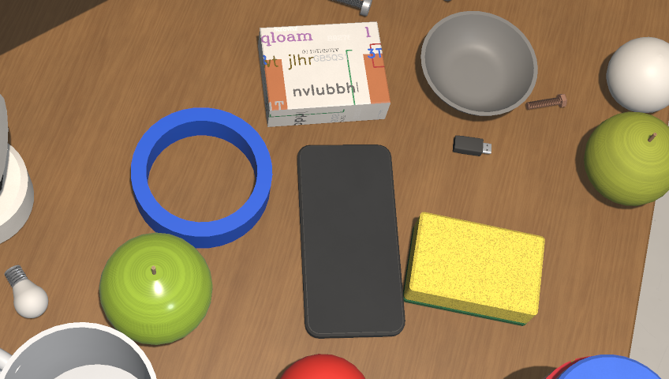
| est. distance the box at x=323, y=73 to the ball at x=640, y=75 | 0.231 metres. |
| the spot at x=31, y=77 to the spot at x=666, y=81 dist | 0.460 metres. |
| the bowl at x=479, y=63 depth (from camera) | 0.796 metres. |
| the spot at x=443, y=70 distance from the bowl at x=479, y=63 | 0.029 metres. |
